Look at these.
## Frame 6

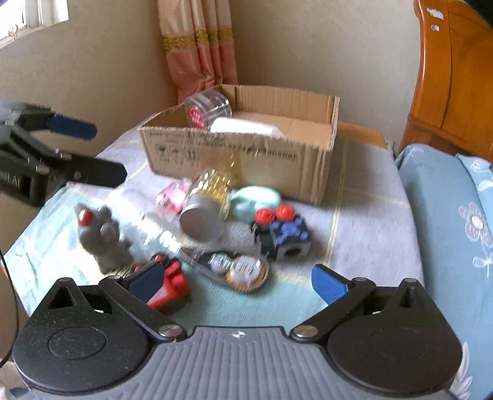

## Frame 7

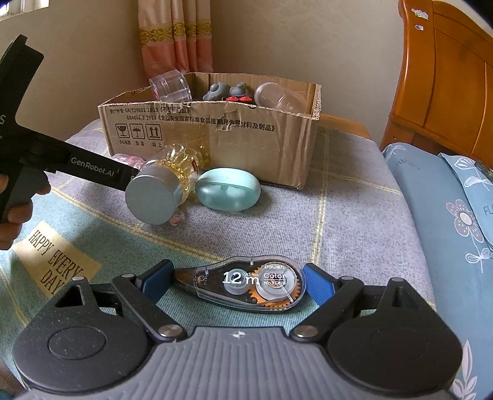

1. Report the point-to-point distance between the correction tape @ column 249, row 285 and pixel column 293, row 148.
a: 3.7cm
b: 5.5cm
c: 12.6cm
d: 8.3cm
c: 12.6cm
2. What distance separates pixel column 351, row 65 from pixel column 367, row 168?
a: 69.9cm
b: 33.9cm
a: 69.9cm
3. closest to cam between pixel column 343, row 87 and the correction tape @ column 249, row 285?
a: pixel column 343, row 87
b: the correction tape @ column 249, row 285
b: the correction tape @ column 249, row 285
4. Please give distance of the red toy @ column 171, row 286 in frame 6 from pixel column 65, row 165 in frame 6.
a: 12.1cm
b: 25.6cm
a: 12.1cm
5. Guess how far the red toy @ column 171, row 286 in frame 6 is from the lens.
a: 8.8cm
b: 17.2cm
b: 17.2cm
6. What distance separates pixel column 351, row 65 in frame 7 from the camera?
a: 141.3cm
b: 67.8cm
b: 67.8cm
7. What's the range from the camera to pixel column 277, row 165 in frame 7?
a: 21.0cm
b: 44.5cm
a: 21.0cm
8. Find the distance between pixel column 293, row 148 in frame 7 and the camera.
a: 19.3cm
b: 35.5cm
a: 19.3cm
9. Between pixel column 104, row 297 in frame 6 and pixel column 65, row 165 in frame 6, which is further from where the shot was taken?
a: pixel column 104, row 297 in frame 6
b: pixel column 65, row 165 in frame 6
b: pixel column 65, row 165 in frame 6
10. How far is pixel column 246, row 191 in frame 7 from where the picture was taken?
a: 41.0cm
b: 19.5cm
b: 19.5cm
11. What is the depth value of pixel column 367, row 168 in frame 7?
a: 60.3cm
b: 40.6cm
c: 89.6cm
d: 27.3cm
d: 27.3cm
